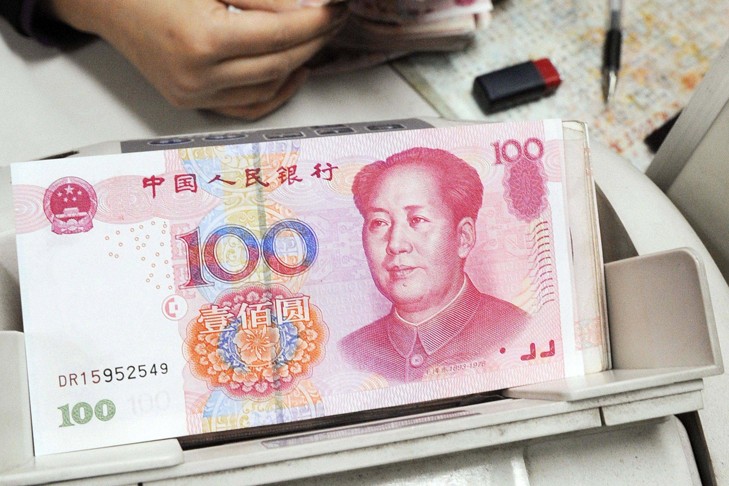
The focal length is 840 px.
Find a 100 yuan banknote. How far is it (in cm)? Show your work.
Pixel: (292, 281)
Edge pixels: (24, 314), (569, 248)
Span in the image = sqrt((569 - 24)^2 + (314 - 248)^2) = 549 px
True span: about 15.4 cm
Distance from the camera = focal length * true span / span in the image = 840 * 15.4 / 549 = 23.6 cm
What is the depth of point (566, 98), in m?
0.336
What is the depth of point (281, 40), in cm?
30.8
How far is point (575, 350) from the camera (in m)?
0.242
